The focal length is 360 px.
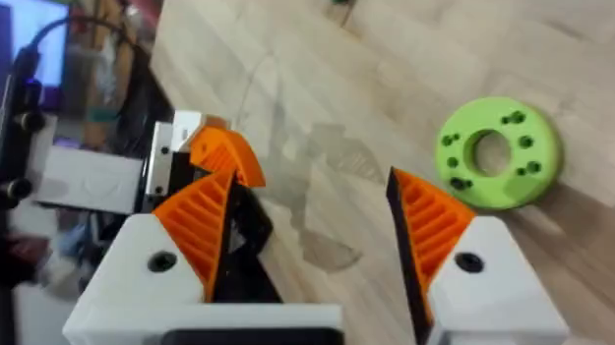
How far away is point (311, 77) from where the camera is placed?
464mm

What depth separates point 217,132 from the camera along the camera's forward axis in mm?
312

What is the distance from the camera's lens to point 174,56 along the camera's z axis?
2.587 feet

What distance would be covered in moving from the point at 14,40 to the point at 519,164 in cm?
152.9

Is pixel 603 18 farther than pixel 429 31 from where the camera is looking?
No

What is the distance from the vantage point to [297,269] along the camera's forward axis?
493 mm

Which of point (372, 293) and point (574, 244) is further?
point (372, 293)

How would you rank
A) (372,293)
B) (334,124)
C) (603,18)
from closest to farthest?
1. (603,18)
2. (372,293)
3. (334,124)

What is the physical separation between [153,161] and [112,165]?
4.8 centimetres

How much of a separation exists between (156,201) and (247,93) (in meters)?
0.274

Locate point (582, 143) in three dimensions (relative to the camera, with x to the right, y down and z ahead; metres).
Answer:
(0.195, -0.021, 0.254)

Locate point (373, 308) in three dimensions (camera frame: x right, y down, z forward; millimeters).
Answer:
(72, 149, 395)

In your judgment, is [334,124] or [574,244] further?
[334,124]

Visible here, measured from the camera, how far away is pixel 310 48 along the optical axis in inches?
18.30

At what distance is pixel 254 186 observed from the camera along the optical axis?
0.288m

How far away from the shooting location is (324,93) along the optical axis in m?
0.446

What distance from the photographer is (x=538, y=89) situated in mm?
274

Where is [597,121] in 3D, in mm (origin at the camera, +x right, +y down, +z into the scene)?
(201, -36, 247)

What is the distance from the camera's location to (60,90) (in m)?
1.380

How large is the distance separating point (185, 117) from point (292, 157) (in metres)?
0.185

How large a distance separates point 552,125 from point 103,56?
1.605 m

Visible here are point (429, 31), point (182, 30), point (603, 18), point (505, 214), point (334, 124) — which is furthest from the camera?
point (182, 30)

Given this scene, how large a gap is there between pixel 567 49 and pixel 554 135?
0.208ft
